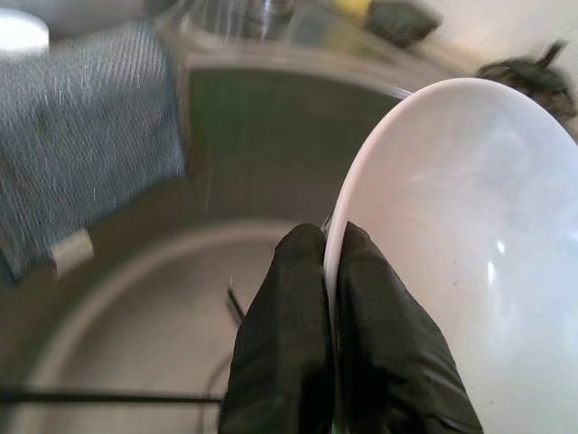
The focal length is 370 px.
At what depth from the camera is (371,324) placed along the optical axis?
6.0 cm

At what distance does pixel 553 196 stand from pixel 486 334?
59 millimetres

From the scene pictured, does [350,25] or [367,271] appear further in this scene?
[350,25]

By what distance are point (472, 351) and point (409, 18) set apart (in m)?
0.281

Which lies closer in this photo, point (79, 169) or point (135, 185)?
point (79, 169)

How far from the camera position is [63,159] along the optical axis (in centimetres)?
21.4

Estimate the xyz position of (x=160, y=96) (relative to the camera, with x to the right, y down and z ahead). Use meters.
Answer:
(-0.085, -0.077, 0.241)

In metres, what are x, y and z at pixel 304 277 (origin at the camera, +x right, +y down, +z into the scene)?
(0.003, 0.012, 0.067)

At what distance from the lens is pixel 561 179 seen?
133 mm

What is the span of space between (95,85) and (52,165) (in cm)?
5.3

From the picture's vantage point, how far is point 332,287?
0.237ft

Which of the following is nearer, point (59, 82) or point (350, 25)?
point (59, 82)

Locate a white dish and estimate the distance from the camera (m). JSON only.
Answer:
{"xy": [461, 244], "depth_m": 0.146}

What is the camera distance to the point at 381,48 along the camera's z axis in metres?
0.314

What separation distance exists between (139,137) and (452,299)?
0.211 meters

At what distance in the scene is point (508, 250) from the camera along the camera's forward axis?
0.486 feet

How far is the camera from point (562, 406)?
0.441 ft

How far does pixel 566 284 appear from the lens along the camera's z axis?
0.461 ft
